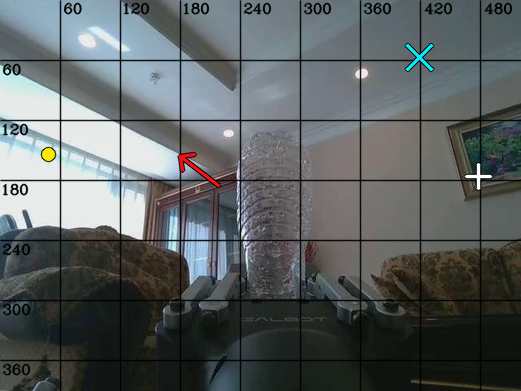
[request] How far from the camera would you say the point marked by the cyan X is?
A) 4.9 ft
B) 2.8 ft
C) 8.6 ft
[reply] C
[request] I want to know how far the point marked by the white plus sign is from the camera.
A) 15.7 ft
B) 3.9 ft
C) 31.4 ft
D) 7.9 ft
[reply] D
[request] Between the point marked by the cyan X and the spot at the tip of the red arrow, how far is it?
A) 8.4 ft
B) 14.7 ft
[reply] A
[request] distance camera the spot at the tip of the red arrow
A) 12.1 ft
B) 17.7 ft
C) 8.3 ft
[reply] A
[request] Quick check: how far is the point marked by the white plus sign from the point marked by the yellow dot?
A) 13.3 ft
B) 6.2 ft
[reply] A
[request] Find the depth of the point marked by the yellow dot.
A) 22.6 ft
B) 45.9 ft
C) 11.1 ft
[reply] C
